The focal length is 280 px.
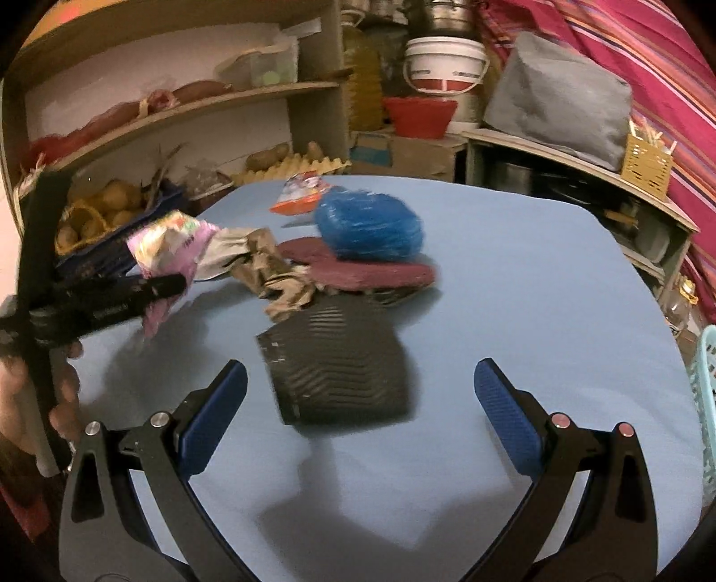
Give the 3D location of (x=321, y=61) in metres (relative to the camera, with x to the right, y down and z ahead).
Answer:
(-0.111, -0.677, 0.633)

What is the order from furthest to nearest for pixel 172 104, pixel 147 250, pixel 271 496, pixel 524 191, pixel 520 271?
pixel 524 191 → pixel 172 104 → pixel 520 271 → pixel 147 250 → pixel 271 496

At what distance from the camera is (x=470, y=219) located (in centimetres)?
34.3

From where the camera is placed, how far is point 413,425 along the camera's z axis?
0.148m

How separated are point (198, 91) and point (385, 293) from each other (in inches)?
25.10

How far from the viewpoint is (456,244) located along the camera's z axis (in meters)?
0.298

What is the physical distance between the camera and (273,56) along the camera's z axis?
1.667 ft

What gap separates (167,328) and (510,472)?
301 millimetres

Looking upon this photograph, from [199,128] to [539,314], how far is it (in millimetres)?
901

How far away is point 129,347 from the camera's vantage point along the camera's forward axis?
20.1 centimetres

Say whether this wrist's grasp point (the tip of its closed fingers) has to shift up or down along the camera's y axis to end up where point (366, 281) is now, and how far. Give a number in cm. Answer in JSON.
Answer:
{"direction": "up", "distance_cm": 3.8}

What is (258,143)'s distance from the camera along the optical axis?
2.668 feet

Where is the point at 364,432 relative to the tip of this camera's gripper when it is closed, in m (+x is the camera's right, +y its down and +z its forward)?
(0.003, 0.051, 0.018)

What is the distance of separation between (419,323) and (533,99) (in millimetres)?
831

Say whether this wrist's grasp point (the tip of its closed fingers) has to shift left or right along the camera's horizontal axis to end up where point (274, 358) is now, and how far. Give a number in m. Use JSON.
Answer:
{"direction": "left", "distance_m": 0.042}

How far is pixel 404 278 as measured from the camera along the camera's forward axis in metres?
0.195

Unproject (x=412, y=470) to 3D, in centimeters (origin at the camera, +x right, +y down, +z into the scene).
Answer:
(3.0, 10.3, 12.6)

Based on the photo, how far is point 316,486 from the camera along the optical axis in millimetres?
121

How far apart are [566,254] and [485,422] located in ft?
0.832

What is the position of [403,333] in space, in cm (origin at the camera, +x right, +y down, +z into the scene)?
(3.5, 3.7, 20.6)

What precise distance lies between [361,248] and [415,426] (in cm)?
12.7

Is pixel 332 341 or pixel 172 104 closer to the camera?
pixel 332 341

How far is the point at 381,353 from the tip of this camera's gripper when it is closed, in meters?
0.022

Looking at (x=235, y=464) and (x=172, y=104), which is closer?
(x=235, y=464)

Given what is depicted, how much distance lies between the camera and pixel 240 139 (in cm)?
75.4

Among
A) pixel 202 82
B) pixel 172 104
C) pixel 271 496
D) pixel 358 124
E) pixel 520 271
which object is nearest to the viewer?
pixel 271 496

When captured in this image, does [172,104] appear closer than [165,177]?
Yes
